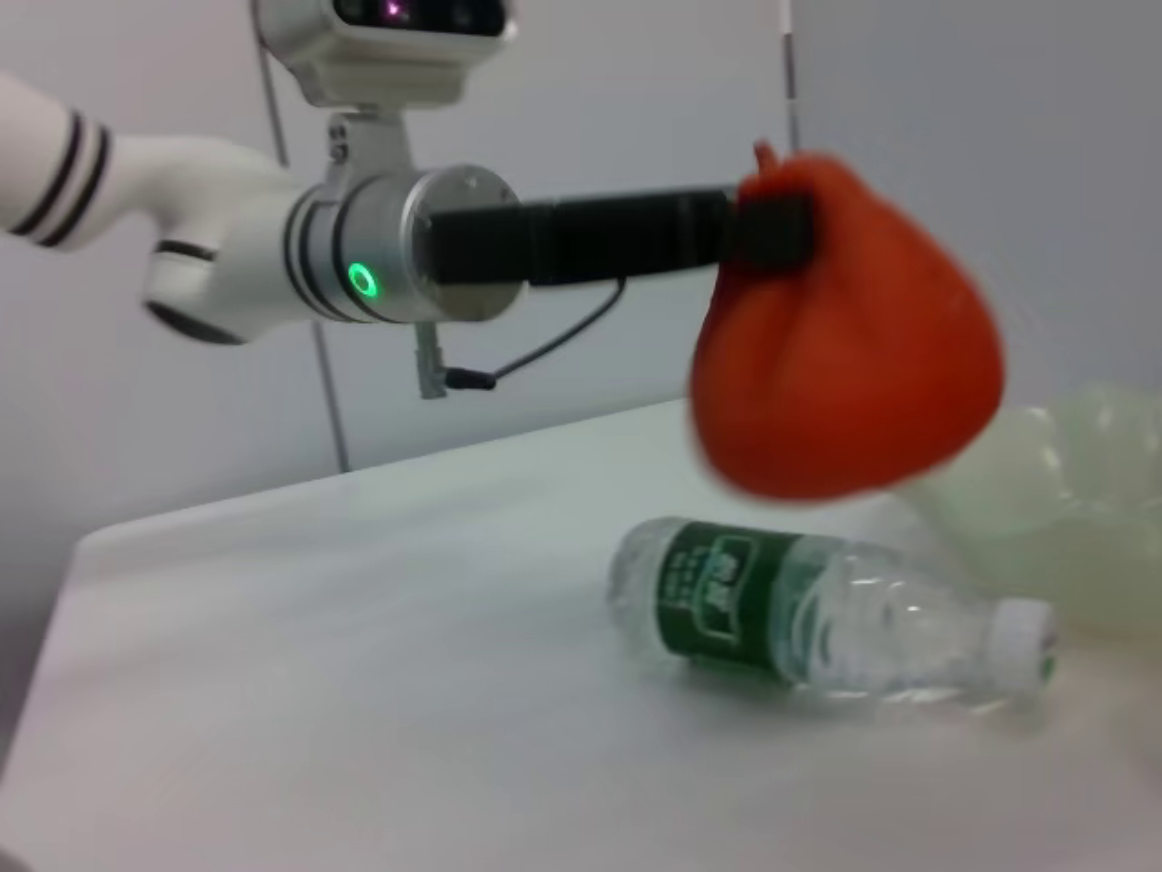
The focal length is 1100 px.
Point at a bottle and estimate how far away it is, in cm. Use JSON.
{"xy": [832, 616], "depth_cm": 41.6}
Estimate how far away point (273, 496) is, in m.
0.805
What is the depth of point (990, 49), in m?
0.674
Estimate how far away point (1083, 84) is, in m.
0.613
